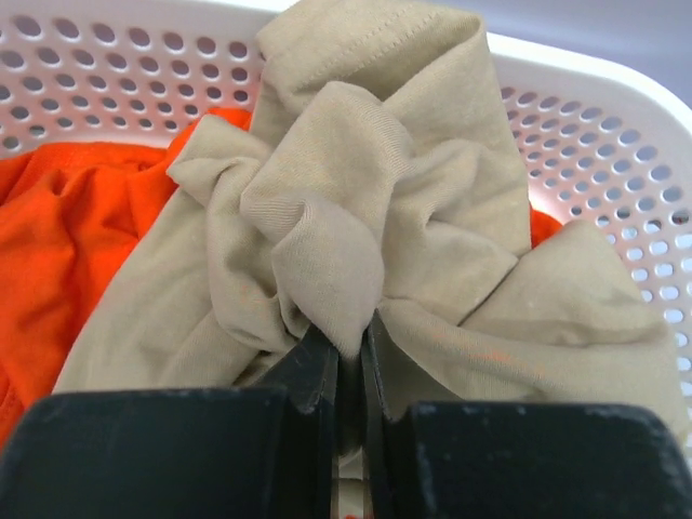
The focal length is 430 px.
i need the depth for pixel (328, 477)
[millimeters] Just the number.
61

Distance of the tan t-shirt at (357, 184) from camera < 180 mm? True or false?
True

What distance is pixel (140, 158) from the camera at? [millimeters] Just the number.
189

Can you estimate how far the tan t-shirt at (357, 184) is from pixel (476, 501)? [millimeters] Just the number.
110

Measure the straight-line distance from pixel (140, 158) to pixel (589, 81). [millimeters] Just the number.
201

Could you estimate how far pixel (535, 318) is from the camera? [millimeters] Just the number.
164

Pixel (623, 29): less than 100 mm from camera? True or false?
False

please estimate depth for pixel (589, 81)
[millimeters] Just the number.
184

